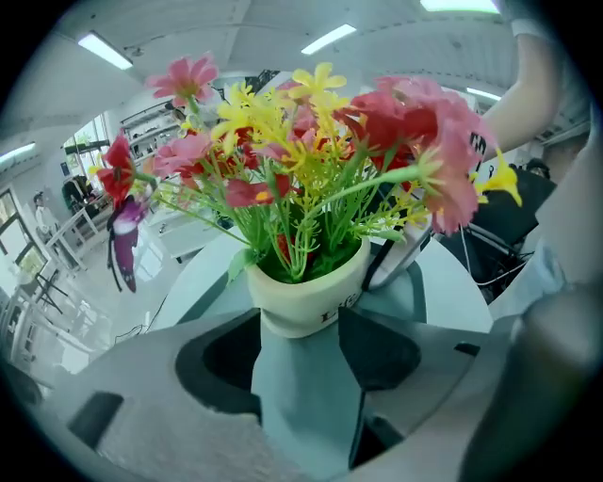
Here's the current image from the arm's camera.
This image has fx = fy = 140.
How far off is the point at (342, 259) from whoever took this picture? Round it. Looking through the camera, the point at (342, 259) is about 12 cm away.
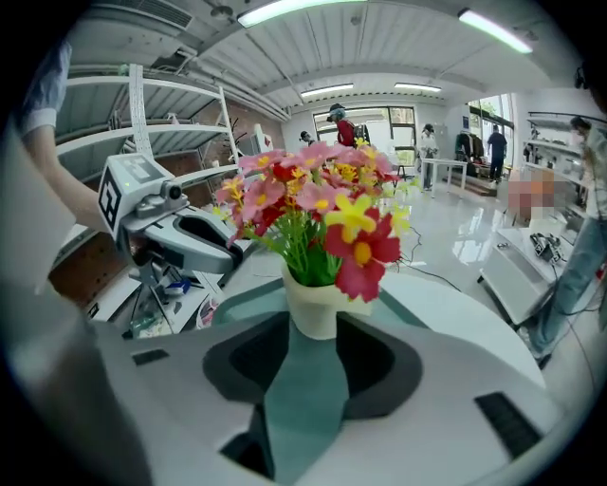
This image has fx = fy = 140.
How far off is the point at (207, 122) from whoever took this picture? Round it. Looking through the camera, the point at (207, 122) is about 157 cm away.
